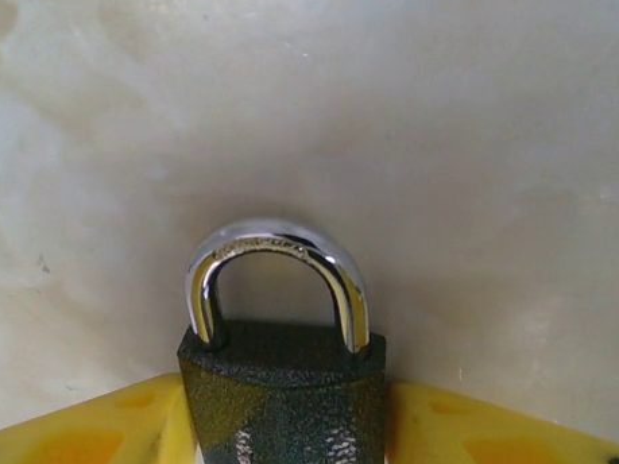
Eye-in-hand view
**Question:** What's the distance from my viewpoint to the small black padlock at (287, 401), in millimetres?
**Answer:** Maybe 81 millimetres.

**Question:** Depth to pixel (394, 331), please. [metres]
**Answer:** 0.085 metres or so.

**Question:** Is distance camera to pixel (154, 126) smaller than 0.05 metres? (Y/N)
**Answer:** N

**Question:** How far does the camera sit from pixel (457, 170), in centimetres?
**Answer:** Its depth is about 6.9 centimetres.

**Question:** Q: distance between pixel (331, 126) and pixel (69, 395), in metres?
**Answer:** It's about 0.081 metres.

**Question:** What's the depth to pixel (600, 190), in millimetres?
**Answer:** About 67 millimetres from the camera.

